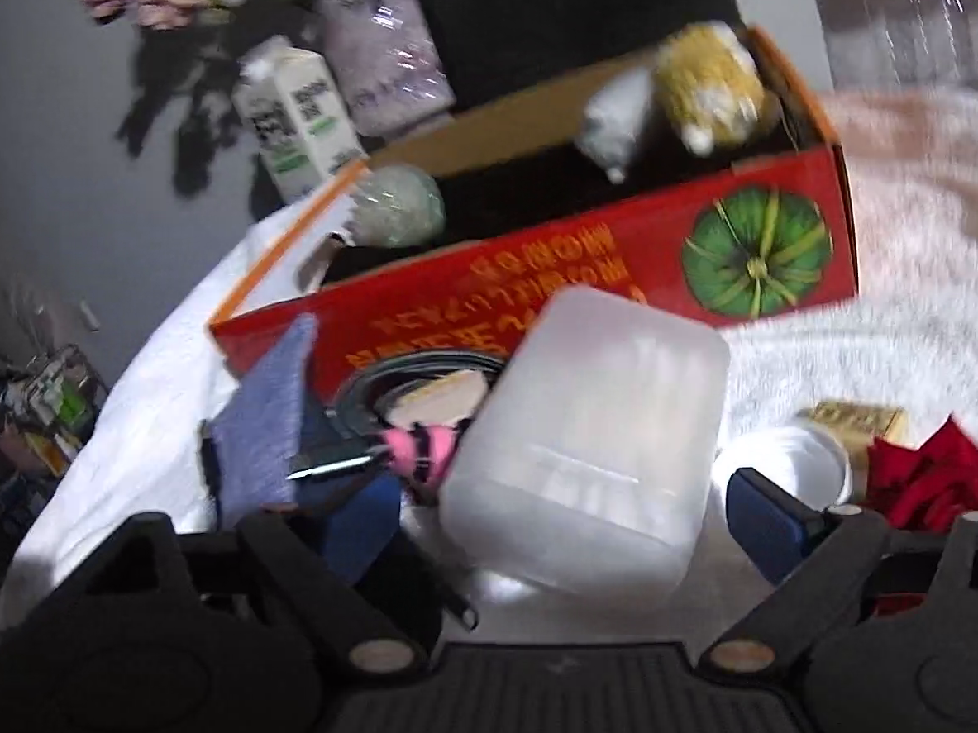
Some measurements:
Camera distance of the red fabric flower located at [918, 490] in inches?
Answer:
4.8
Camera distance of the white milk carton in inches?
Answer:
20.4
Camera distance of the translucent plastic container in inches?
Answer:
5.8
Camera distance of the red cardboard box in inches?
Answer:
8.7
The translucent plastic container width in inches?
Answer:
2.5
